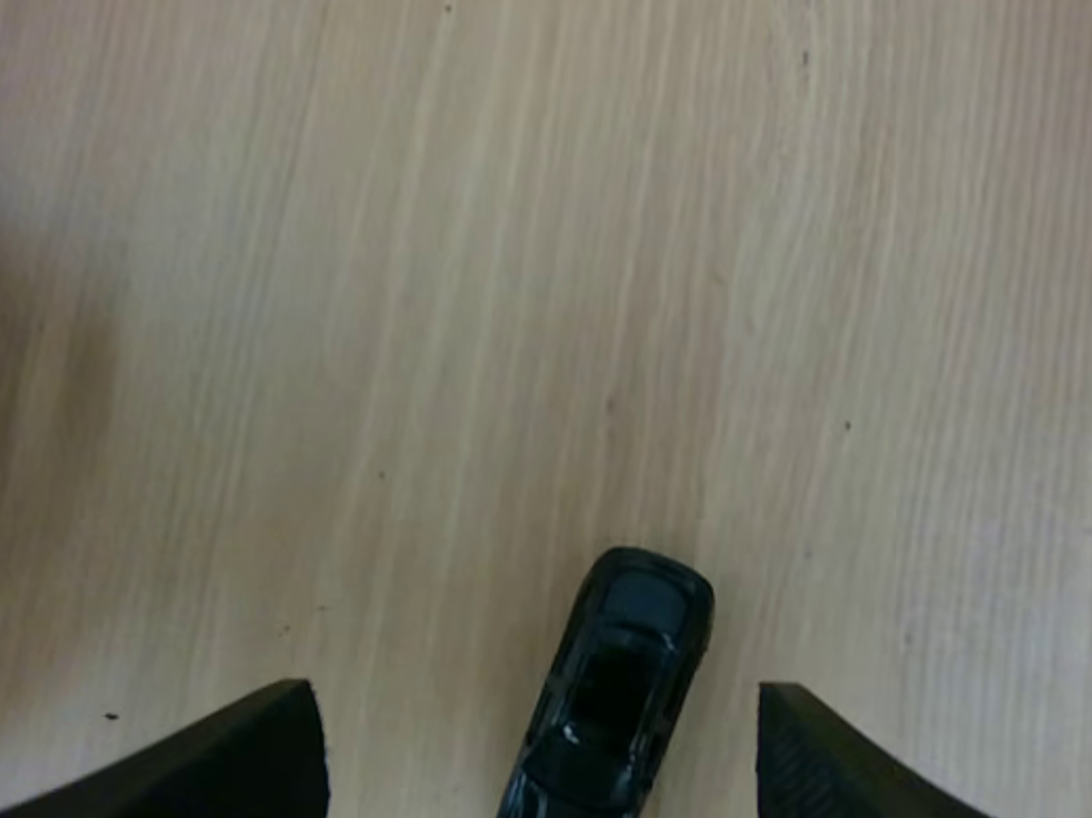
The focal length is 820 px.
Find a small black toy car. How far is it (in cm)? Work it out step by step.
Location: (596, 739)
Edges: (544, 691), (668, 738)
Size in the image = sqrt((668 - 544)^2 + (738 - 691)^2) = 133 px
True size: about 2.6 cm
Distance = focal length * true size / size in the image = 820 * 2.6 / 133 = 16.0 cm
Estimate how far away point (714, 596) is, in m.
0.178
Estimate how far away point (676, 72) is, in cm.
18.9
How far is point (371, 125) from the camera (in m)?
0.190
